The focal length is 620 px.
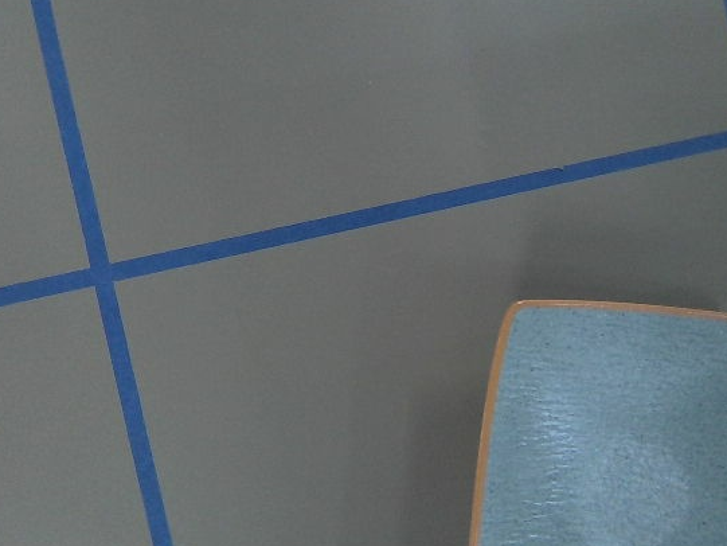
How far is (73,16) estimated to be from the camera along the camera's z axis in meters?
0.341

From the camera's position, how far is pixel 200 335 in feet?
1.142

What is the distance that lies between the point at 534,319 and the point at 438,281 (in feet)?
0.244

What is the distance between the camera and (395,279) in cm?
36.0

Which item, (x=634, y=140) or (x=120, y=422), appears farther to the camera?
(x=634, y=140)

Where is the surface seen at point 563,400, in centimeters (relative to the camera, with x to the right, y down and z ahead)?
(10.3, 6.6, 32.2)

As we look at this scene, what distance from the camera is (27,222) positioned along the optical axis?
0.338 metres

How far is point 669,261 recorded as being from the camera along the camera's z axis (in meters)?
0.378

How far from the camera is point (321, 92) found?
1.167 feet

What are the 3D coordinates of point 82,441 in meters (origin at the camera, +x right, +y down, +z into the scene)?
(-0.152, 0.092, 0.341)

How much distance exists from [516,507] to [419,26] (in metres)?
0.270

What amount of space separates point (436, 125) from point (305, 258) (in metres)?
0.109

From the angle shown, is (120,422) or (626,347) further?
(120,422)

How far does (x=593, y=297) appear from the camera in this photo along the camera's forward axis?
372 mm

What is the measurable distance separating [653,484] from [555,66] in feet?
0.803

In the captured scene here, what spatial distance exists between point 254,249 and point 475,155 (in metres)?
0.139

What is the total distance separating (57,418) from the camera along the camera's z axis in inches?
13.37

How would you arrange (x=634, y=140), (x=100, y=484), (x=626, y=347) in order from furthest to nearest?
(x=634, y=140)
(x=100, y=484)
(x=626, y=347)

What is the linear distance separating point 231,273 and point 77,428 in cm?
11.7

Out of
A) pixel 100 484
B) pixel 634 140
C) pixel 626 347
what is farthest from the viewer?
pixel 634 140

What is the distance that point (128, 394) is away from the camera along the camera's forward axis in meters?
0.344

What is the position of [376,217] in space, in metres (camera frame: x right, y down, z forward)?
(0.008, -0.032, 0.359)
